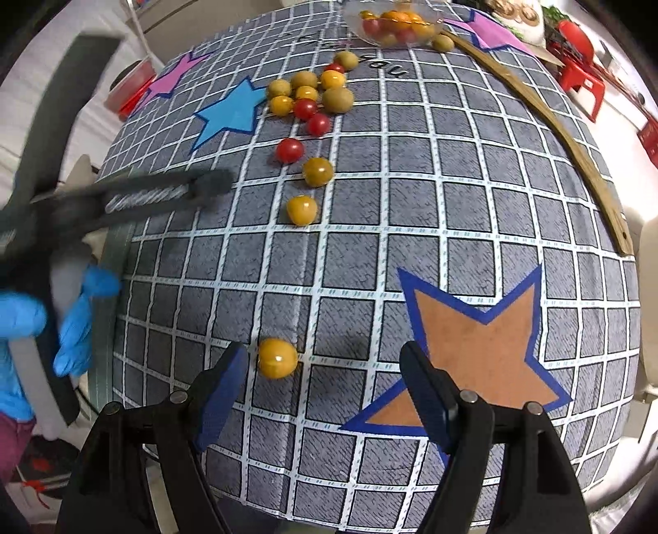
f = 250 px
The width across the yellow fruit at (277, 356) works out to 23 mm.
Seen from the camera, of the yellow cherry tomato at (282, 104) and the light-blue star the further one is the light-blue star.
